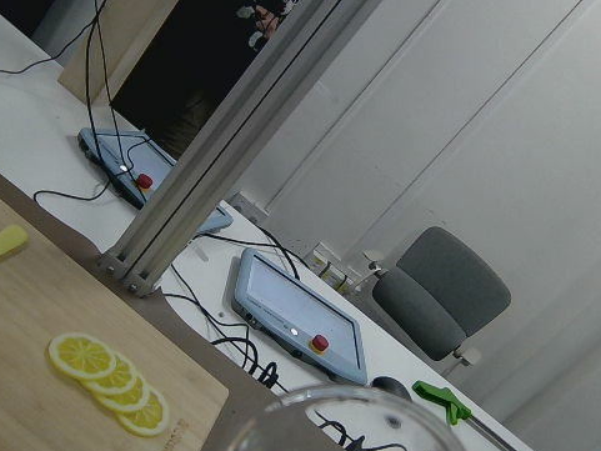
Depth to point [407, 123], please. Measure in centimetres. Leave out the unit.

245.4

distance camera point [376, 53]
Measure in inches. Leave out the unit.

94.1

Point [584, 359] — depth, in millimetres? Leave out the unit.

2327

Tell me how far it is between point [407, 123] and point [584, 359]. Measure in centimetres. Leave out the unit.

118.1

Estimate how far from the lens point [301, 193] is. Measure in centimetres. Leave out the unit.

260.4

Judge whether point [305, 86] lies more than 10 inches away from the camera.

yes

